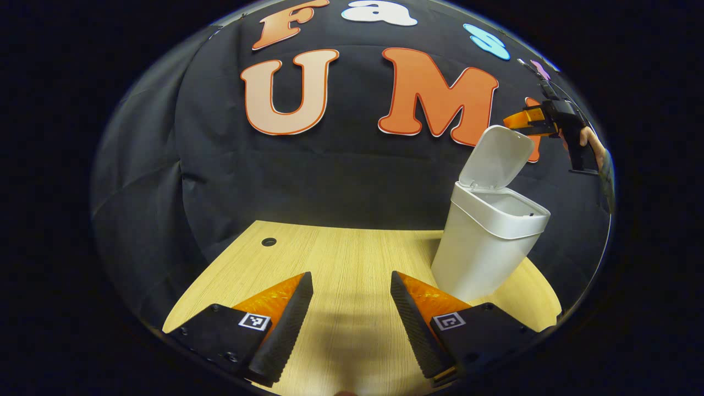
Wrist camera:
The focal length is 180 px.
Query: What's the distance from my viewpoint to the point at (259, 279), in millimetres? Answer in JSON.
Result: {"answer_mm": 374}
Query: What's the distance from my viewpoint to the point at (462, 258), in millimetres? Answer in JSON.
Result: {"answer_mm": 305}
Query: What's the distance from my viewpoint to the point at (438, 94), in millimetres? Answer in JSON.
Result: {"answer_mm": 354}
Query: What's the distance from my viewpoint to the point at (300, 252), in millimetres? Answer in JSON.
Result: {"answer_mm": 497}
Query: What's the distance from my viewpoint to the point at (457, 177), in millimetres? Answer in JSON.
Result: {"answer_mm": 484}
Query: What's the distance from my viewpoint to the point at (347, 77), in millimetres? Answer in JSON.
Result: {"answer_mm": 361}
